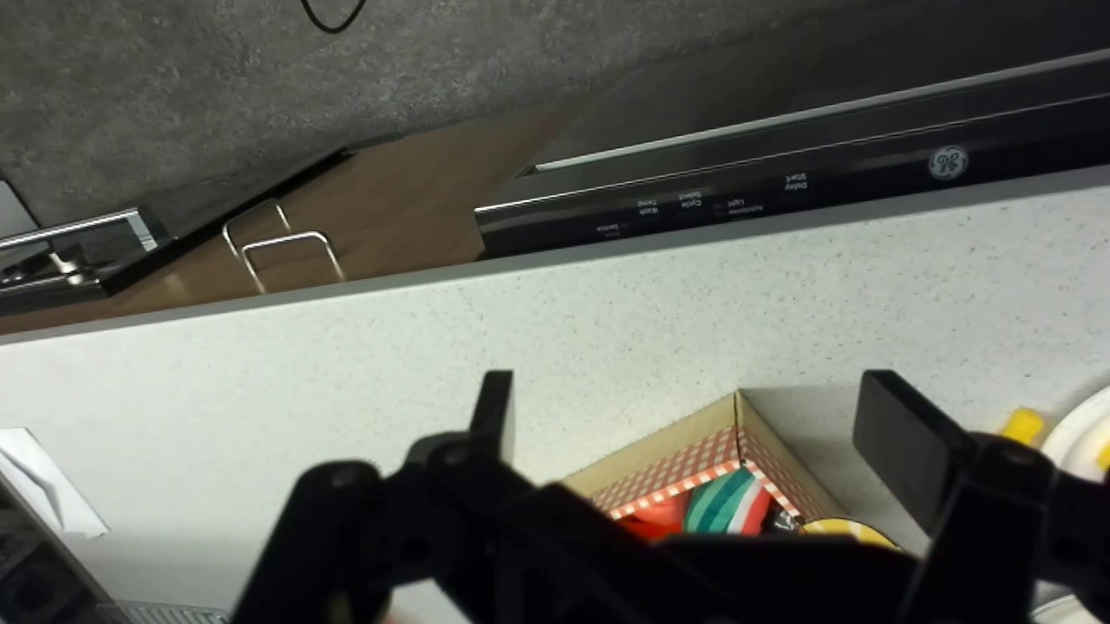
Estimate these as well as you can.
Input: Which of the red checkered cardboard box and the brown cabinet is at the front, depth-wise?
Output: red checkered cardboard box
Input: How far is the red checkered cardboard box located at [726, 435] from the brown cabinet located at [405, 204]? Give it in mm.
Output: 499
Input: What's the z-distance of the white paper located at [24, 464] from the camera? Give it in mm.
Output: 749
